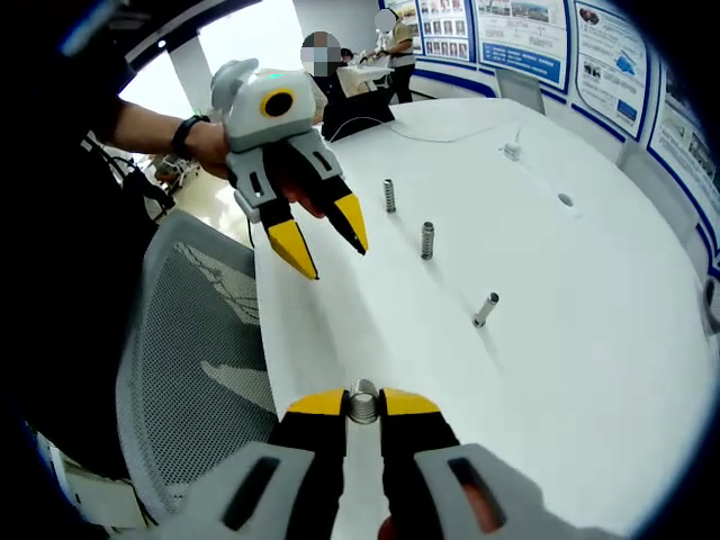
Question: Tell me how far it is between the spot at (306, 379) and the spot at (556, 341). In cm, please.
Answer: 30.4 centimeters

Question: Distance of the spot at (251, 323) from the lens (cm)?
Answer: 33.4 centimeters

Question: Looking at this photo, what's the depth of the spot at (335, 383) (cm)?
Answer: 23.8 centimeters

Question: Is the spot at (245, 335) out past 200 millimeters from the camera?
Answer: yes

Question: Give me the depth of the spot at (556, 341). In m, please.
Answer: 0.212 meters

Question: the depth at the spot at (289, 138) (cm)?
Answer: 17.7 centimeters

